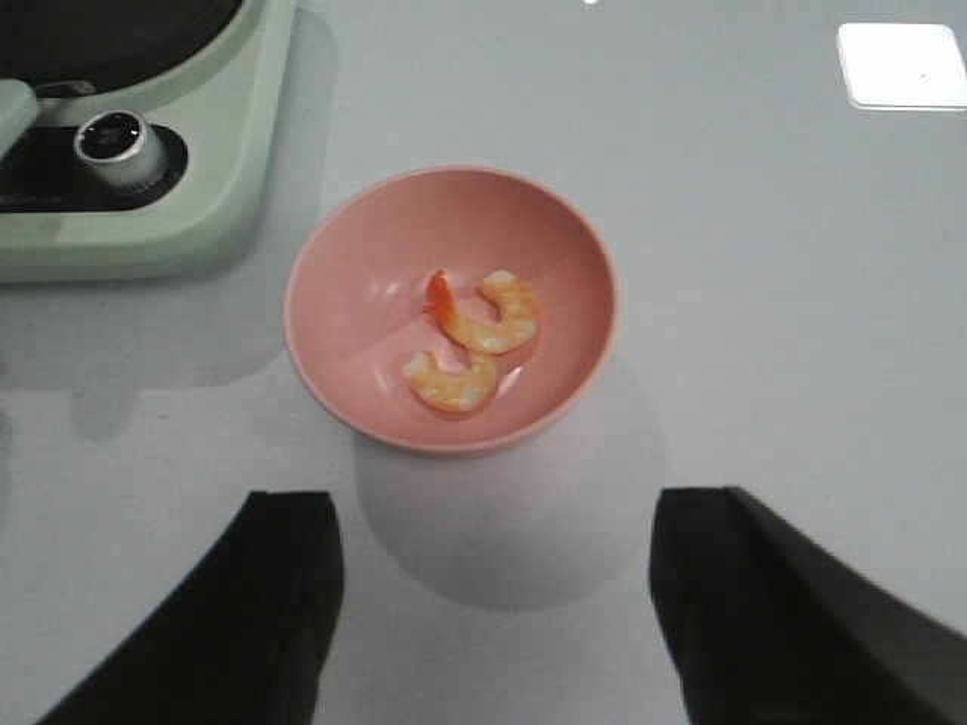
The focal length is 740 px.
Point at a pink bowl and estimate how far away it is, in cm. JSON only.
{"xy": [469, 222], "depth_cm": 34.1}
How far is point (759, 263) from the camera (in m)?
0.366
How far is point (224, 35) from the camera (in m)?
0.374
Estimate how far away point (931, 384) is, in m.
0.331
